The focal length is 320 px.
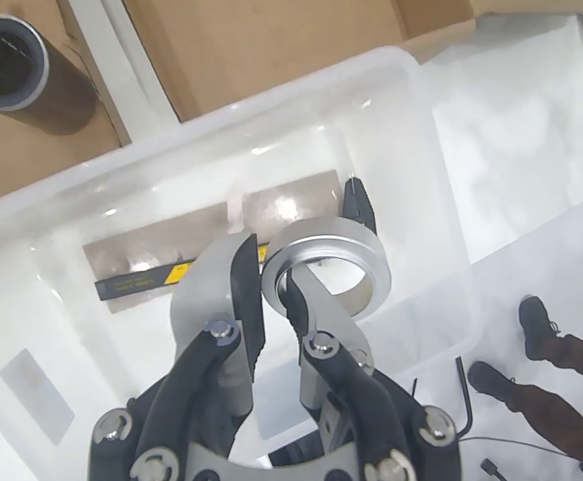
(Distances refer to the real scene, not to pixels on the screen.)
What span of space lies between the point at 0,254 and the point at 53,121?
113mm

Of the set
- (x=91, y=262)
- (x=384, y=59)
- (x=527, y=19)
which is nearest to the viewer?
(x=384, y=59)

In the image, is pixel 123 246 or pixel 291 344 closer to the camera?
pixel 123 246

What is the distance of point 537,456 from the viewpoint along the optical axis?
131.7cm

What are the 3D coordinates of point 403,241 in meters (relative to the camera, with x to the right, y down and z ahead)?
(0.105, 0.001, 0.304)

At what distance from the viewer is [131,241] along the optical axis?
0.804 feet

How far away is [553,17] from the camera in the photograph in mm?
316

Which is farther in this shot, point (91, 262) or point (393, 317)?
point (393, 317)

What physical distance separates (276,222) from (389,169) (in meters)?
0.11

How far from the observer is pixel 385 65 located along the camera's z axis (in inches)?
7.15

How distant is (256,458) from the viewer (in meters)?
0.19

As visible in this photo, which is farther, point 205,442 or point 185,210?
point 185,210

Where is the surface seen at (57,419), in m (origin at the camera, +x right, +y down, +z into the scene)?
(-0.152, 0.115, 0.184)

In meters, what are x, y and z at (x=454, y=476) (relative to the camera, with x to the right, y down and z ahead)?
(0.034, 0.049, 0.063)

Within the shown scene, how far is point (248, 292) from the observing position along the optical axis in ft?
0.39

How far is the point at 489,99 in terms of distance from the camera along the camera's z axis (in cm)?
30.9

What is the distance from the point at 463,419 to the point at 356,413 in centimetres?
145.4

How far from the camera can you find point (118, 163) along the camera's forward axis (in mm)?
153

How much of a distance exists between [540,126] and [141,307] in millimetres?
419

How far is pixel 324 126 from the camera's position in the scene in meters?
0.27

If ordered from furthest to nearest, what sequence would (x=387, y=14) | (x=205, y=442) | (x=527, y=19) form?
(x=527, y=19) > (x=387, y=14) > (x=205, y=442)

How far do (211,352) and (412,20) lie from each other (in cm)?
30.5

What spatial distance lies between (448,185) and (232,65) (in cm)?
18.2
